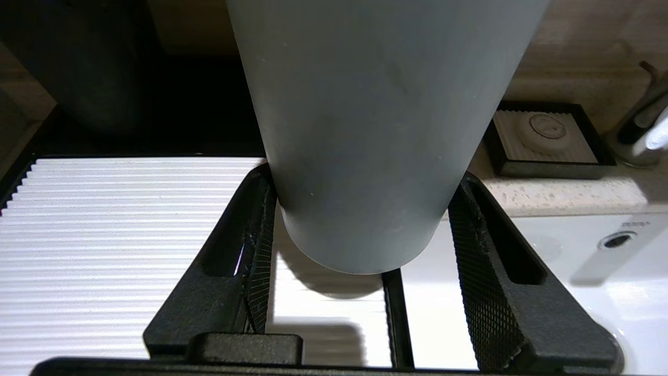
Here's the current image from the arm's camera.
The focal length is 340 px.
**How far is it from the grey cup @ column 376, row 130 over to pixel column 248, row 359?**
Approximately 0.050 m

**How far is it from pixel column 629, row 108 over to pixel column 21, row 140?**
Approximately 0.543 m

**How far is it from pixel column 160, row 233 over to pixel column 21, row 212?**
Approximately 0.082 m

**How far is it from pixel column 651, row 56 over to pixel column 553, row 34?**
Approximately 0.100 m

**which one is more distant pixel column 651, row 56 or pixel column 248, row 359**
Pixel column 651, row 56

**So how much further back is pixel column 21, row 140 than the grey cup @ column 376, row 130, then?**
Approximately 0.228 m

**So how far away from us is pixel column 629, row 108 in this picture?**
Approximately 0.301 m

**distance from camera to pixel column 160, row 233?**
Approximately 0.175 m

